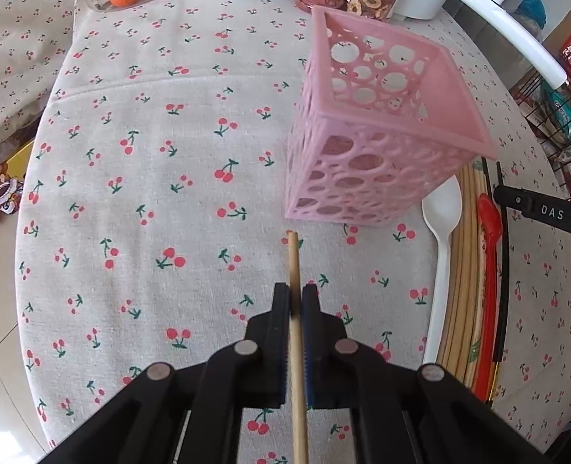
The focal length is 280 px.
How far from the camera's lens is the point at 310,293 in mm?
112

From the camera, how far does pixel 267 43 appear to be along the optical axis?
0.217 meters

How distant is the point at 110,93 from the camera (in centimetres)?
17.3

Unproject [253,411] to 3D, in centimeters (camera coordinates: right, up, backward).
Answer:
(-1.8, -10.0, -13.2)

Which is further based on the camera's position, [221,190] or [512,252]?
[512,252]

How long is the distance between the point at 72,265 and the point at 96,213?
0.122 ft

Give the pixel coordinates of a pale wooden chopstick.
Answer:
(296,346)

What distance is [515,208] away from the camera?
7.04 inches

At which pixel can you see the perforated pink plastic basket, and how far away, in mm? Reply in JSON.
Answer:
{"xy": [380, 150], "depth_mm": 97}

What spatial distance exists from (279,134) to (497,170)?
22.6 cm

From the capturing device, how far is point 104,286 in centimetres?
13.8

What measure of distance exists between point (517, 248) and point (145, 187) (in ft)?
1.025

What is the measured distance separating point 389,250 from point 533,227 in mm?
199

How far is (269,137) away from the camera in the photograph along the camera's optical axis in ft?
0.609

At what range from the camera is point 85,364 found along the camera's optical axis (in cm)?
12.1

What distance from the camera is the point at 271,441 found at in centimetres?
12.7

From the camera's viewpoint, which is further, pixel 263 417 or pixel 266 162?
pixel 266 162

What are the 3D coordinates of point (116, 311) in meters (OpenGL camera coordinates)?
(-0.097, -0.046, -0.136)

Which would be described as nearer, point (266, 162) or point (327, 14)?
point (327, 14)
